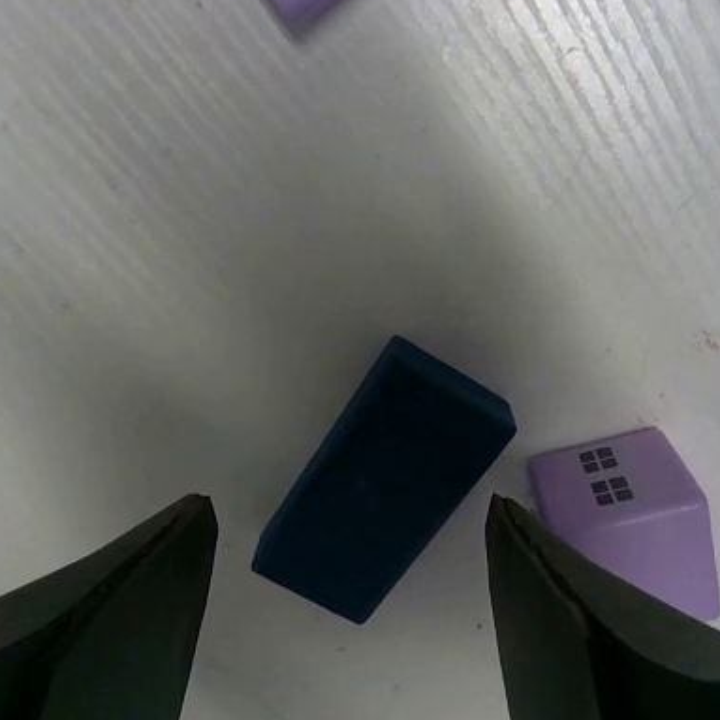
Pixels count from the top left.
If the gripper swept sideways toward the purple windowed cube @ (625, 516), which of its sides, left or right, would the gripper reach last, as seen from the camera?
[A] right [B] left
-> [A]
If a tool sits on the left side of the purple windowed cube @ (625, 516) in the camera's view and pushes it sideways, will the purple windowed cube @ (625, 516) move away from the gripper?
[A] yes [B] no
-> [A]
